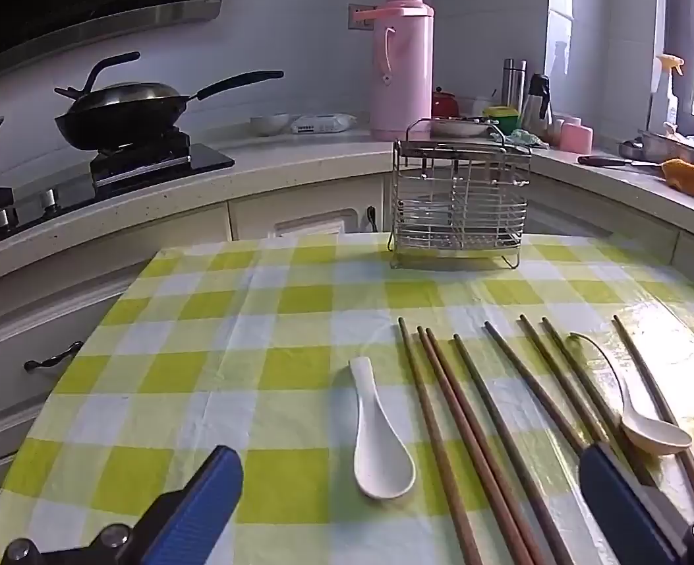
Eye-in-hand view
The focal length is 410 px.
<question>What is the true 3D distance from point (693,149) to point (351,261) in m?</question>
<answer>0.891 m</answer>
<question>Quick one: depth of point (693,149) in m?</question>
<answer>0.686 m</answer>
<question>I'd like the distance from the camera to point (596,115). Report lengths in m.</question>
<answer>1.070 m</answer>
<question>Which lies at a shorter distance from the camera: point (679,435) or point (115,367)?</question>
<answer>point (679,435)</answer>
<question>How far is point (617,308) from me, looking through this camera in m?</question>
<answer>0.391 m</answer>
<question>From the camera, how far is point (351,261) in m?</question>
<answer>0.517 m</answer>
